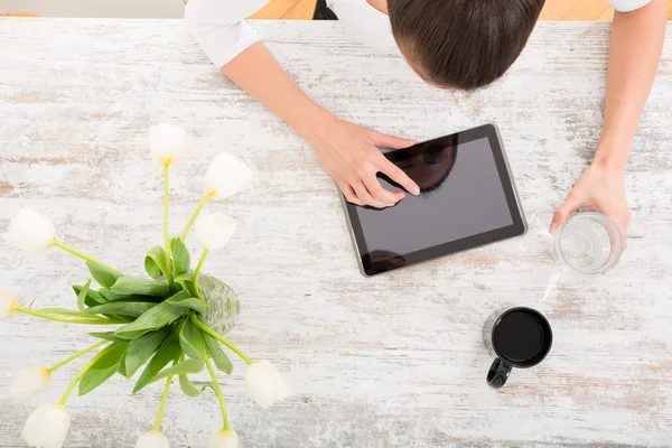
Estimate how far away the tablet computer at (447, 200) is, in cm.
83.9
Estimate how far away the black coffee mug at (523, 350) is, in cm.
78.9
